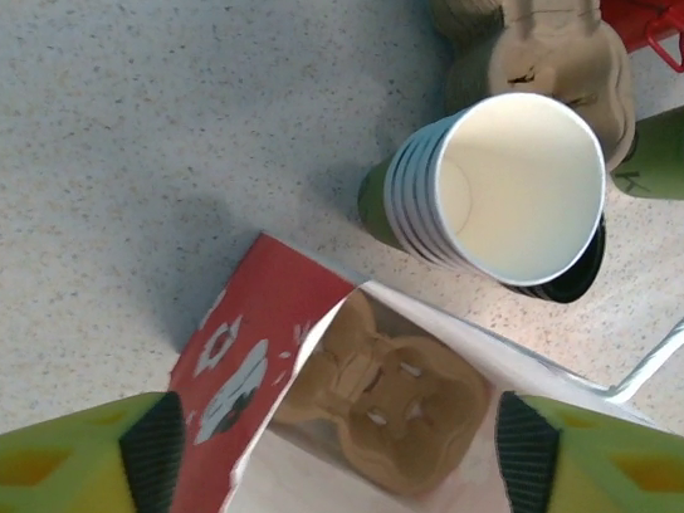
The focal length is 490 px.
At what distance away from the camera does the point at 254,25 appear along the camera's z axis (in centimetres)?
35.2

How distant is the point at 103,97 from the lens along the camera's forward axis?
0.329 meters

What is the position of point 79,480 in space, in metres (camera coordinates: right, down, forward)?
(-0.033, 0.028, 0.061)

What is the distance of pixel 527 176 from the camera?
25.5cm

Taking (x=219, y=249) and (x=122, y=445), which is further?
(x=219, y=249)

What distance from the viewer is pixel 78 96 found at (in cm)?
32.5

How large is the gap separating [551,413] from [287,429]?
29.0cm

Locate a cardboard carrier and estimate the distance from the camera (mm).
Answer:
[384,404], 365 mm

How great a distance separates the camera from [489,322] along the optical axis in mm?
419

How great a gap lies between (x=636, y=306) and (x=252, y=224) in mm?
362

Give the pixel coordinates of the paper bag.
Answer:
(233, 365)

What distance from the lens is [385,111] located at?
383mm

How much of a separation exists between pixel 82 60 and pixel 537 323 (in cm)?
41.2

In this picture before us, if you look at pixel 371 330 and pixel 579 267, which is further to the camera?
pixel 579 267

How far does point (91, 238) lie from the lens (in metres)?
0.333

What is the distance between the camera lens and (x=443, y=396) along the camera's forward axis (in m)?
0.366

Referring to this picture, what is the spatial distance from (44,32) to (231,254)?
19.6 cm

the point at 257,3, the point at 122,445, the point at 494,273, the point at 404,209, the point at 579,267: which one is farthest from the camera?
the point at 579,267

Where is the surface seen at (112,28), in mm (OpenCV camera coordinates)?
(-159, -158, 327)
